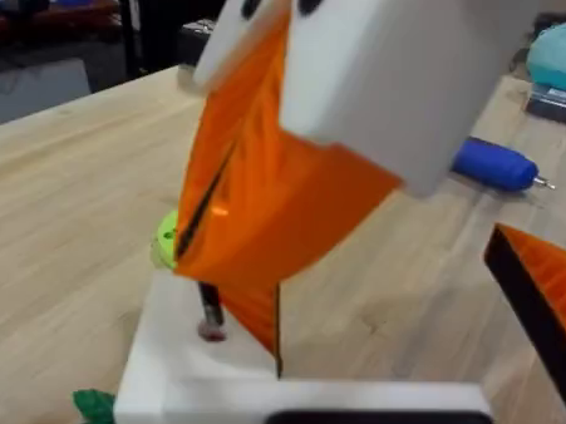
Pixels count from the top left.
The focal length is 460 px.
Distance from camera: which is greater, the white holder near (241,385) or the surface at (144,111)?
Between the surface at (144,111) and the white holder near (241,385), the one that lies farther from the camera is the surface at (144,111).
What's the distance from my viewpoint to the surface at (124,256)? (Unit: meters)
The surface at (124,256) lies at roughly 0.407 meters from the camera.
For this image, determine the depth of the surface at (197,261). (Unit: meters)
The camera sees the surface at (197,261) at a depth of 0.128 meters.
